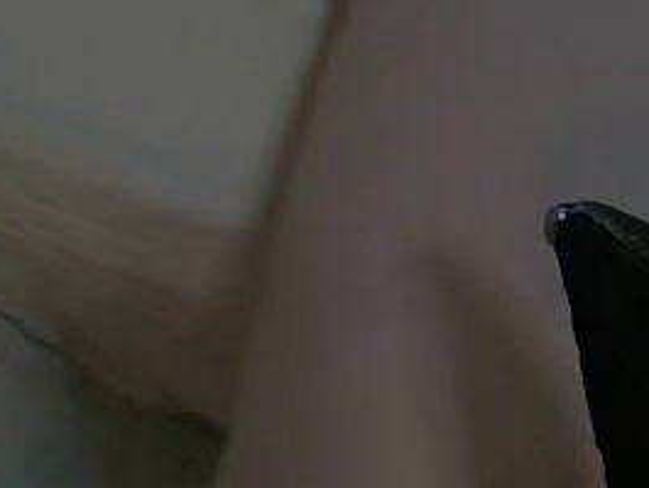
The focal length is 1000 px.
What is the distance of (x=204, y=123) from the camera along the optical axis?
0.371 metres

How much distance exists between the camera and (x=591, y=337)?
112mm

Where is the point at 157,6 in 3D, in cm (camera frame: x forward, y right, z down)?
(39.1, -6.7, -9.5)

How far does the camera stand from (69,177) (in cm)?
37.8

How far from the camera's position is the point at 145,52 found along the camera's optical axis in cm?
38.5

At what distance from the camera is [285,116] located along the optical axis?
366 mm

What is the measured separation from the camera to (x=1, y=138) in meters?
0.383

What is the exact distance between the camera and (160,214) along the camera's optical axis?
1.240 feet

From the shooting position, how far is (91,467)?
80.1 centimetres

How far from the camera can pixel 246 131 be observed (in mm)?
368

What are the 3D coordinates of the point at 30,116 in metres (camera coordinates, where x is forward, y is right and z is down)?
(0.383, -0.116, -0.050)

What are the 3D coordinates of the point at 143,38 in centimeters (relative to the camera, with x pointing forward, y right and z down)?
(38.7, -7.2, -8.2)
